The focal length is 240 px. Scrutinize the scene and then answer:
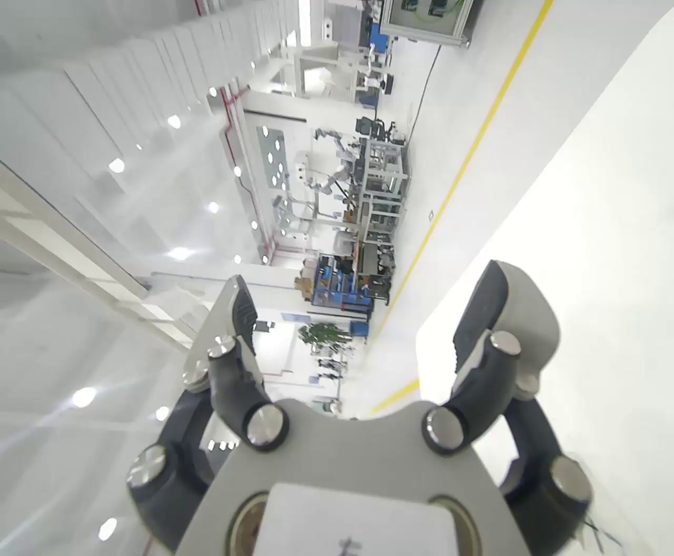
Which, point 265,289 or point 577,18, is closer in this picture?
point 577,18

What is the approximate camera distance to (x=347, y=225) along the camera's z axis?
16.370 ft

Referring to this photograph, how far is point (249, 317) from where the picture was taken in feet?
0.350

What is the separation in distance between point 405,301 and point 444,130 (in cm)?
232.5

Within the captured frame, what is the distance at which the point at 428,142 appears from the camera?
3389 mm

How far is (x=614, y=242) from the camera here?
12.10 inches

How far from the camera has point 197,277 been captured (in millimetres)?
5533

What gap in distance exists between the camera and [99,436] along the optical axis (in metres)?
3.965

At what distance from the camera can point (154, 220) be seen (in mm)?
4477

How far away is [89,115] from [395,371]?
4979 millimetres

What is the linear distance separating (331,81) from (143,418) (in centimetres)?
799.7

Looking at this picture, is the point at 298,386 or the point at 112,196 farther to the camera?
the point at 298,386

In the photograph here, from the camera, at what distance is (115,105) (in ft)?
9.460

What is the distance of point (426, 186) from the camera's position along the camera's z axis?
3.304m

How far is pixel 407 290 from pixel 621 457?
328.5 centimetres

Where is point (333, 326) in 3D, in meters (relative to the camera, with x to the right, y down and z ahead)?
(-0.597, 1.638, 5.781)

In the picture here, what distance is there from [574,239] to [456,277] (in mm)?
1893

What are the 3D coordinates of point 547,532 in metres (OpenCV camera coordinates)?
(0.043, 0.062, 0.052)

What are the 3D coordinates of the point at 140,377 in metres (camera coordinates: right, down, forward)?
(-4.387, 2.378, 4.747)

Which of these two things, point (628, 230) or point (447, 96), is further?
point (447, 96)

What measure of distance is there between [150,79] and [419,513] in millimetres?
4886

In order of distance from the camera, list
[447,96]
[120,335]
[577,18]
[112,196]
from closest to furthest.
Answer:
[577,18]
[447,96]
[112,196]
[120,335]

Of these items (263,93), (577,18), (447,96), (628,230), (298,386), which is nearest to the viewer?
(628,230)
